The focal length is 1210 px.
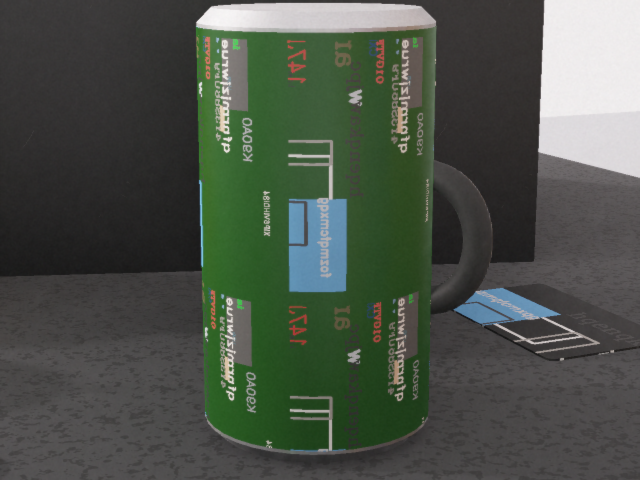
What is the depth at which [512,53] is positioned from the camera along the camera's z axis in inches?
20.87

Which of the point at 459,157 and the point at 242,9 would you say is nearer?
the point at 242,9

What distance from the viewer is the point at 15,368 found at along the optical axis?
410mm

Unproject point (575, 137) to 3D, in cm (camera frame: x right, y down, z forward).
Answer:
(112.7, -45.2, 535.5)

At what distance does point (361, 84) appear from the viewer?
1.011 ft

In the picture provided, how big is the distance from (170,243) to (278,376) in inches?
8.54

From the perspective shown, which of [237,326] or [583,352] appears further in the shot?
[583,352]

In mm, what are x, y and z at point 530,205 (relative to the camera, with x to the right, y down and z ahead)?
(95, -16, 547)

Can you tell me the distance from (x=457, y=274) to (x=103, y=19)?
199mm

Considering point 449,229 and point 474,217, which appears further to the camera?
point 449,229

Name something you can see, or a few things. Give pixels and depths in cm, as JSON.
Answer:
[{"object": "card", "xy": [550, 322], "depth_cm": 45.8}]

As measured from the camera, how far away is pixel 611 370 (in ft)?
1.338

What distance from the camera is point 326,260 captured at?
317mm

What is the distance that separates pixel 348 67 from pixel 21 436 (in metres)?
0.145

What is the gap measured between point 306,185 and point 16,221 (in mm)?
247

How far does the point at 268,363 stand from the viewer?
0.326 m

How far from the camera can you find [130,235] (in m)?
0.530

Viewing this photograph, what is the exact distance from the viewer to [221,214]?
0.326m
